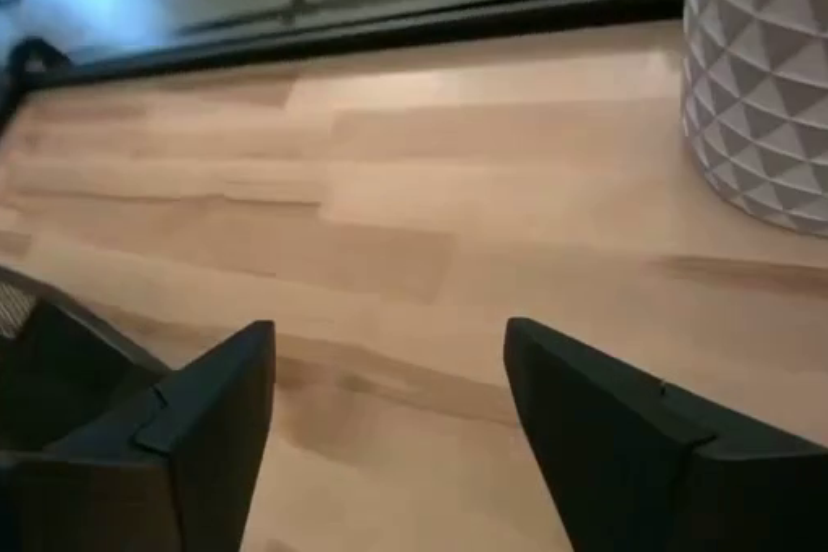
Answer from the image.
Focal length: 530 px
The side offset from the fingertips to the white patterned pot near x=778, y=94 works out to 123 mm to the right.
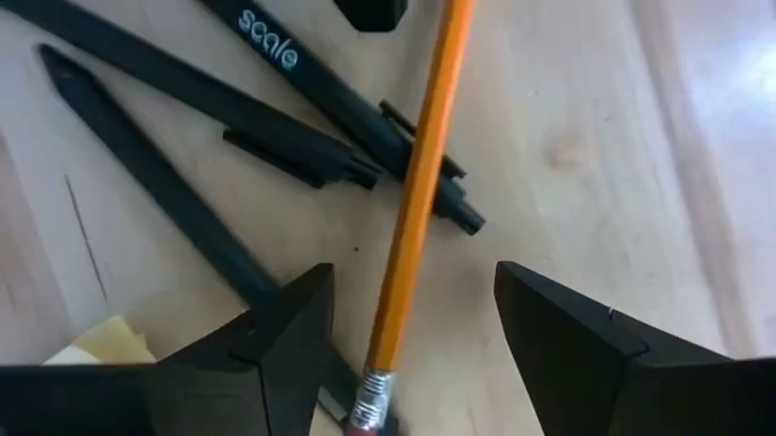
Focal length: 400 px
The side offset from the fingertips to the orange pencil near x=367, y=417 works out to 15 mm to the left.
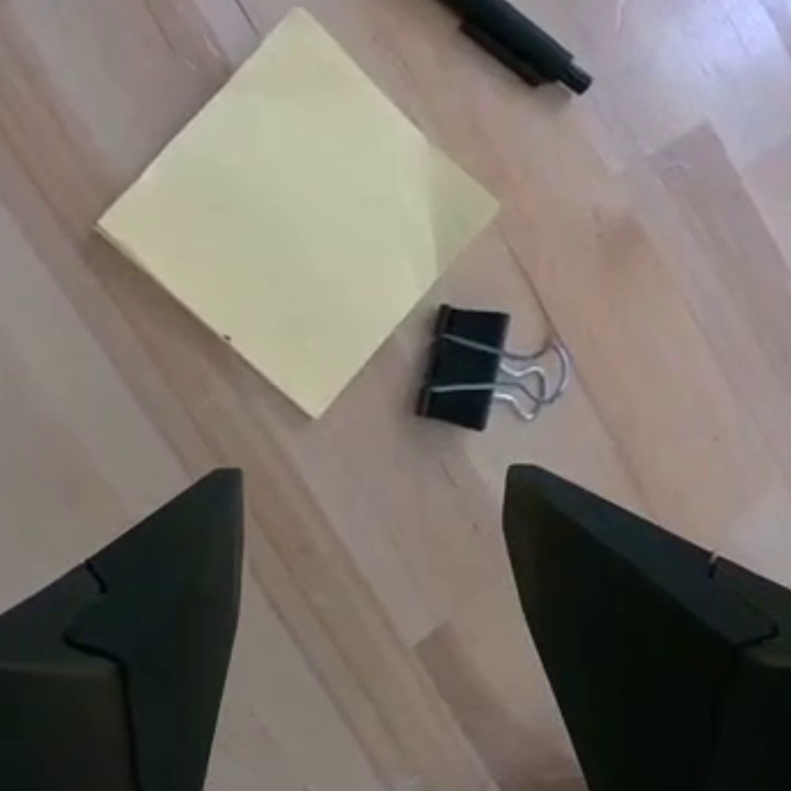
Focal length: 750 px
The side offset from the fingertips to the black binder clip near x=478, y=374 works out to 33 mm to the right.
